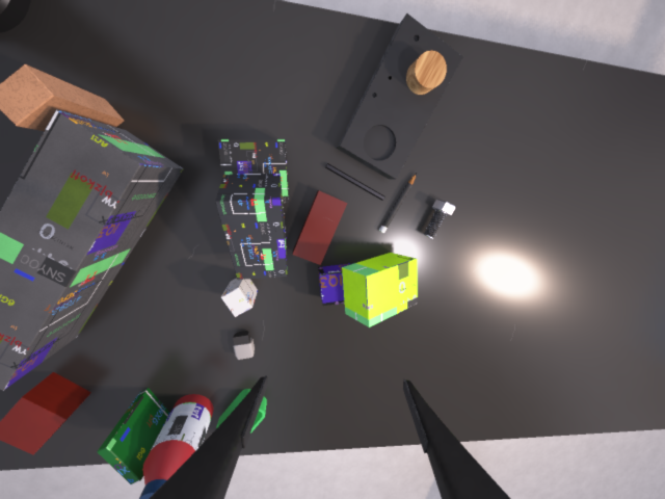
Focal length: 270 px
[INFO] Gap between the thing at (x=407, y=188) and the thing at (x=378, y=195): 0.6 inches
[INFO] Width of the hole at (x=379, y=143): 1.5 inches
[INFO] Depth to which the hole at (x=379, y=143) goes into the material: 0.2 inches
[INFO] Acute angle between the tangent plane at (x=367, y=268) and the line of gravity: 0°
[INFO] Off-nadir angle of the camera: 16°
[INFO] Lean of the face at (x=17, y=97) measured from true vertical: 90°
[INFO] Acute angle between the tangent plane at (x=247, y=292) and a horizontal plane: 89°
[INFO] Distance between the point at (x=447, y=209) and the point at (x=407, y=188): 2.2 inches
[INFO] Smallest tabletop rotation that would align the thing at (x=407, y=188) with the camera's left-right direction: 60°
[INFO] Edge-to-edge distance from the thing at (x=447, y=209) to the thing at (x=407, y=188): 1.4 inches
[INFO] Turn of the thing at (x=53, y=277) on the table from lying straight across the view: 53°
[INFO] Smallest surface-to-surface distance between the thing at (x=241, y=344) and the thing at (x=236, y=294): 1.8 inches
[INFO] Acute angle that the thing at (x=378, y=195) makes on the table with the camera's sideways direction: 28°
